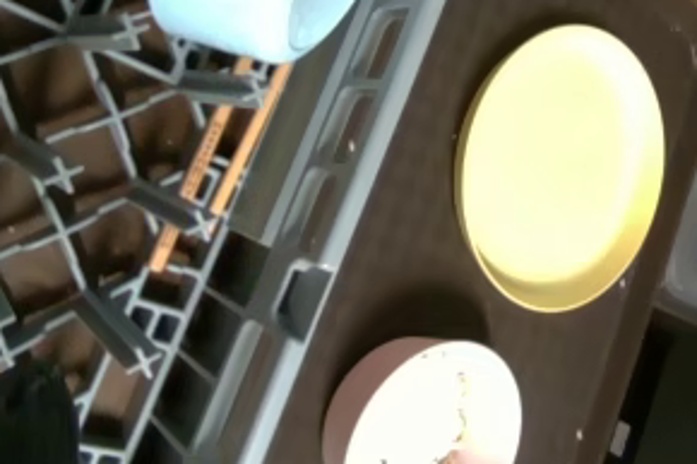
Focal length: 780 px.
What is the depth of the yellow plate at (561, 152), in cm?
50.8
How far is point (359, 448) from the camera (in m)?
0.433
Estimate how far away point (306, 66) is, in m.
0.381
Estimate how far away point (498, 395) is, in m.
0.462
